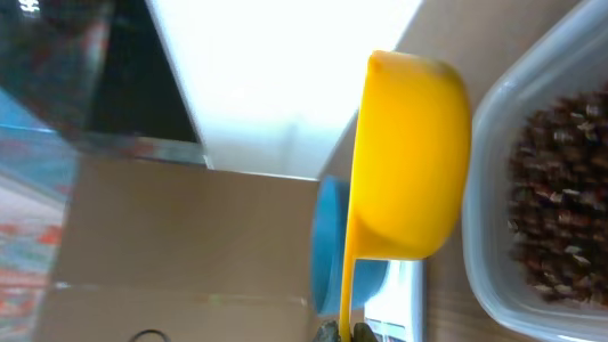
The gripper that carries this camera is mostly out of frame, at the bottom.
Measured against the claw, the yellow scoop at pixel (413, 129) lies right.
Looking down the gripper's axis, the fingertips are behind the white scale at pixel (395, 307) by 0.256 meters.
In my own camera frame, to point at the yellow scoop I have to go up.
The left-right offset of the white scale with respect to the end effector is 0.048 meters to the right.
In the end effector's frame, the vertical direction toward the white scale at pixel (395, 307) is down.
